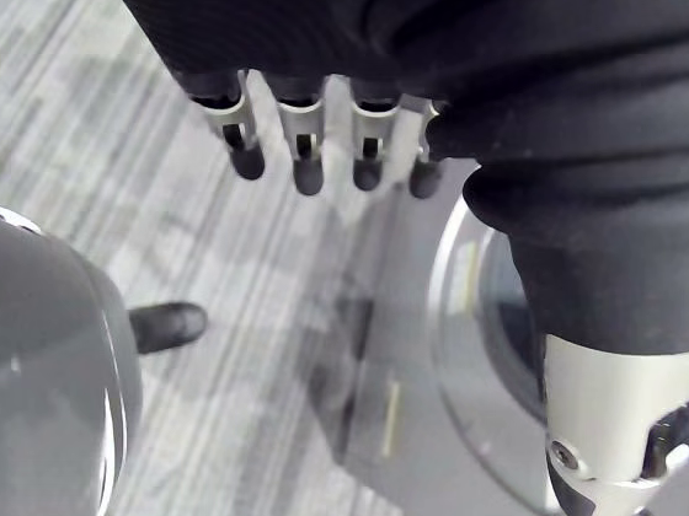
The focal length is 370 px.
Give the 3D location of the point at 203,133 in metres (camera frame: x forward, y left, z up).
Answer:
(0.635, 0.240, 0.212)

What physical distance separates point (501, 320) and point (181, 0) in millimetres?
381

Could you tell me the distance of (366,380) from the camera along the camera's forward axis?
0.600 m

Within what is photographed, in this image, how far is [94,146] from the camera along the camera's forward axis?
22.20 inches

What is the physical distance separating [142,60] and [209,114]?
0.635m

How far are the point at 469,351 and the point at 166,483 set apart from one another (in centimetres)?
44.0

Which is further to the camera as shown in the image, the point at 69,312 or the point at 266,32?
the point at 69,312

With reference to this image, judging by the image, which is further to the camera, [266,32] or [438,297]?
[438,297]

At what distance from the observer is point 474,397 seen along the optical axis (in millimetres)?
374

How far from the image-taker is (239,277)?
1.947ft

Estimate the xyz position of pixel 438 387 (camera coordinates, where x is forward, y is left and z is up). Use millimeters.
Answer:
(422, -109, -151)

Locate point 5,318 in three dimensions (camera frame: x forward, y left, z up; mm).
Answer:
(141, 134, -24)

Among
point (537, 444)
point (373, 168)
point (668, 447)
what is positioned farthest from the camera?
point (537, 444)

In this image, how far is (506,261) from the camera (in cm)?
41.5

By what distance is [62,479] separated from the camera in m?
0.142

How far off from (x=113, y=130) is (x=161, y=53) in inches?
23.48

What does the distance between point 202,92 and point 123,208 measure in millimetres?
527

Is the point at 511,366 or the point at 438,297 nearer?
the point at 511,366

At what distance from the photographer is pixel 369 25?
64 millimetres

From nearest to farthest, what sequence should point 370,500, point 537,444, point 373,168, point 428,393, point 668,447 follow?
point 668,447, point 373,168, point 537,444, point 428,393, point 370,500

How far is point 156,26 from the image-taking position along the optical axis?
0.085m

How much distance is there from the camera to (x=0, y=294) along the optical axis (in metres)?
0.144

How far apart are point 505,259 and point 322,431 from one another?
388 mm
